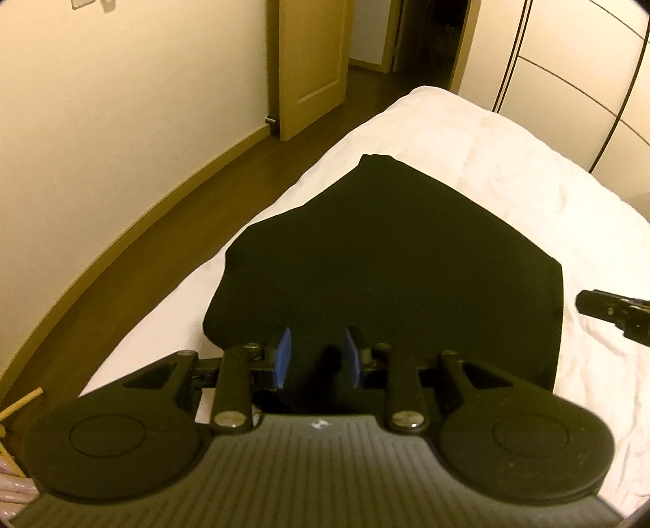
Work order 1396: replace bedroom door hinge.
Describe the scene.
A gripper is held over a bed with white bedding, where a piece of black fabric is spread out. Beyond the bed are a brown floor, an open door and white panels with dark lines. Part of another dark device shows at the right edge.
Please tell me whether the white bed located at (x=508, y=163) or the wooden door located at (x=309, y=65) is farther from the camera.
The wooden door.
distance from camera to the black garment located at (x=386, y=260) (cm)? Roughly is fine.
20cm.
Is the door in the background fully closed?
No, the door is standing open.
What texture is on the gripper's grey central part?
Fine parallel ridges
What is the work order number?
1396
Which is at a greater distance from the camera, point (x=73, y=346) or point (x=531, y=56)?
Point (x=531, y=56).
